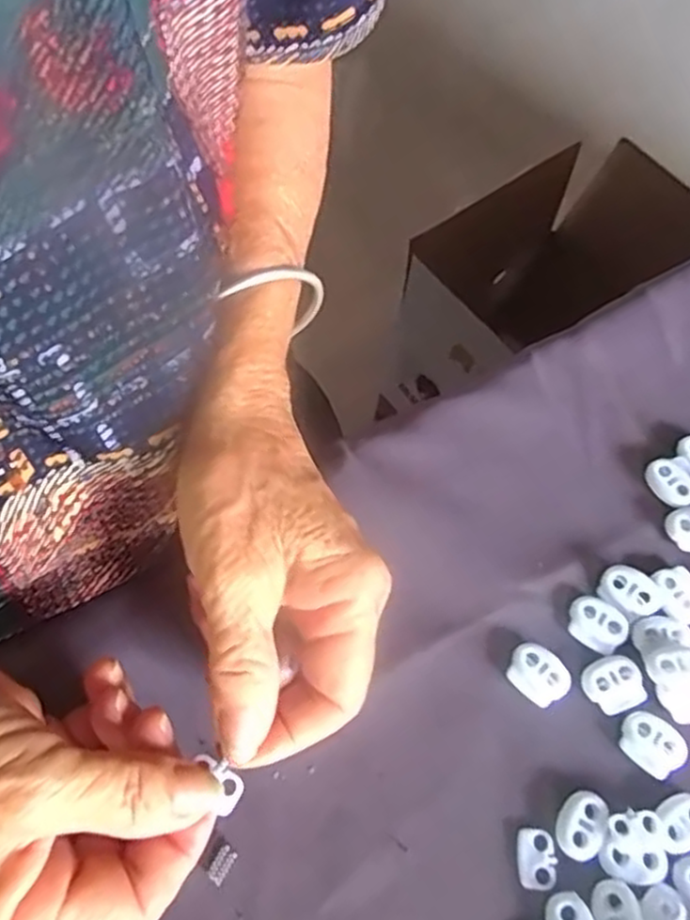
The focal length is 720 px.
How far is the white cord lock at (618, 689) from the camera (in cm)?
27.1
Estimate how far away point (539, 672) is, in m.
0.270
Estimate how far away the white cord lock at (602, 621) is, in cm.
27.9
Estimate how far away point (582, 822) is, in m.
0.247
